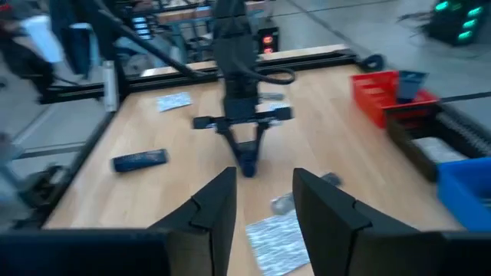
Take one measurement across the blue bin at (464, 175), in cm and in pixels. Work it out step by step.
Real size: about 8.7 cm
Edge pixels: (464, 161), (464, 225)
Size in pixels = 225 - 161 = 64 px
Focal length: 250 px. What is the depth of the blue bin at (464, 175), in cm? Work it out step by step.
Distance = focal length * real size / size in pixels = 250 * 8.7 / 64 = 34.0 cm
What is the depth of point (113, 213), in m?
0.411
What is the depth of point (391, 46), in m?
2.974
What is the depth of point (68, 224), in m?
0.402
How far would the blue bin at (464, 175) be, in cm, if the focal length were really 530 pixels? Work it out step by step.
Distance = focal length * real size / size in pixels = 530 * 8.7 / 64 = 72.0 cm
